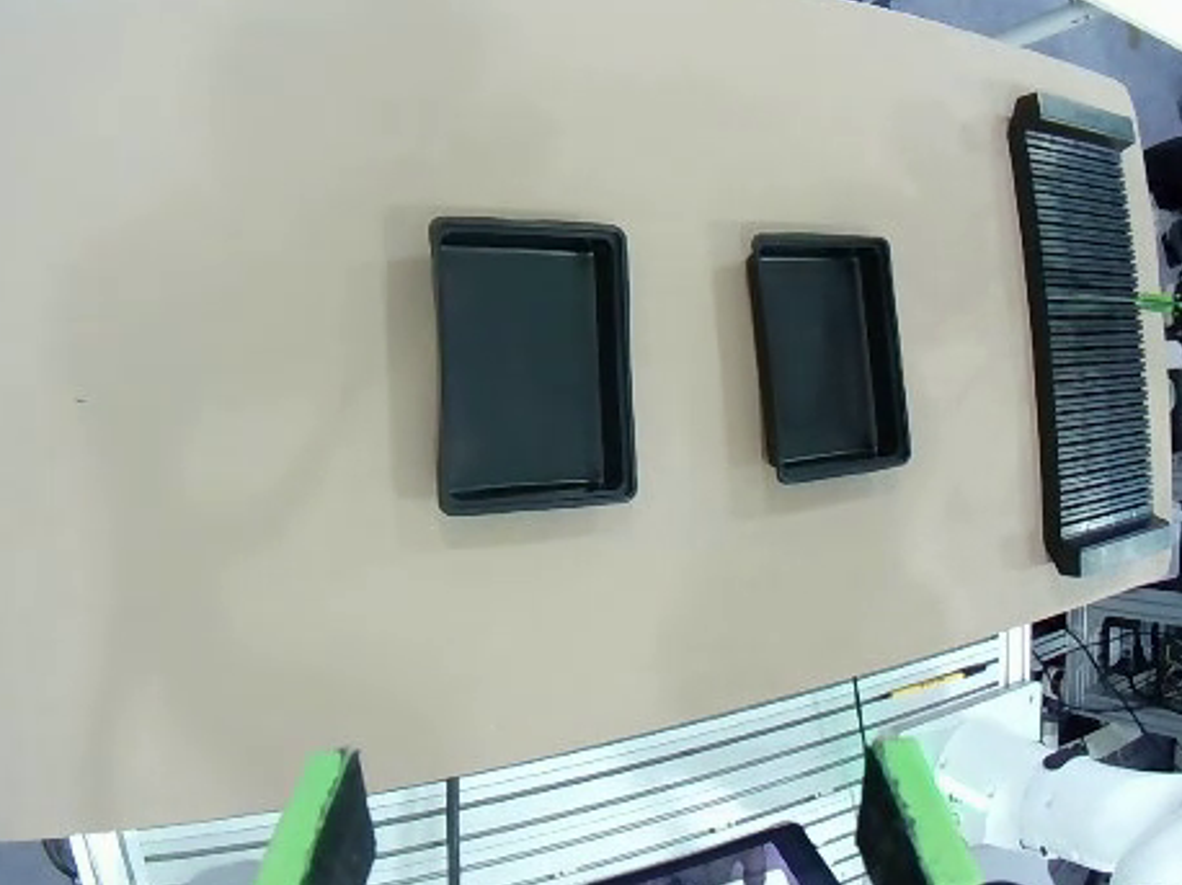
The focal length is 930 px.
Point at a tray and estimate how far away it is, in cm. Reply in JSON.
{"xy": [824, 292], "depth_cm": 73.7}
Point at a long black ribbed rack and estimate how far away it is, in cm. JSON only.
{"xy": [1105, 525], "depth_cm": 88.1}
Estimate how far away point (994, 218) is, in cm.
82.8
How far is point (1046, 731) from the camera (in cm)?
214.5
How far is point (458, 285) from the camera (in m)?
0.601
